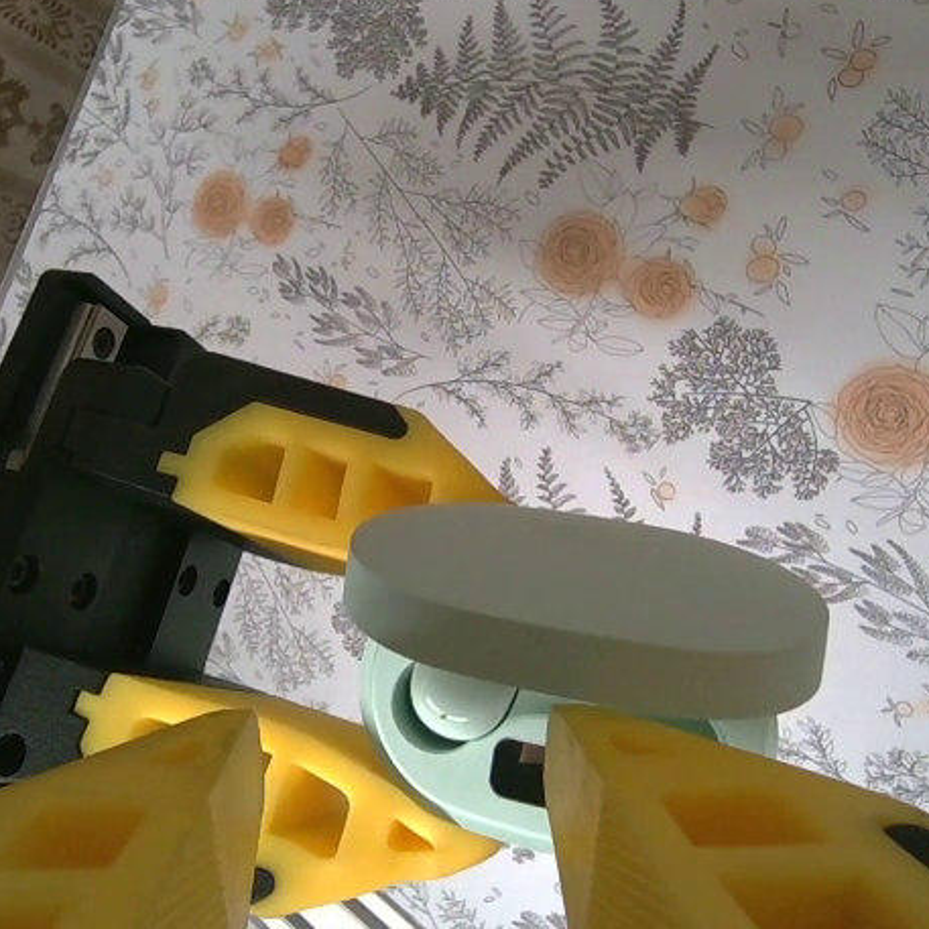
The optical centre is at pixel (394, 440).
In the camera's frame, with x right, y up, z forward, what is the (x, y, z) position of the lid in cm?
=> (2.2, -1.9, 9.0)
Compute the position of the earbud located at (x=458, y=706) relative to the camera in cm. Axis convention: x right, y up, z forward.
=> (0.9, -3.8, 11.3)
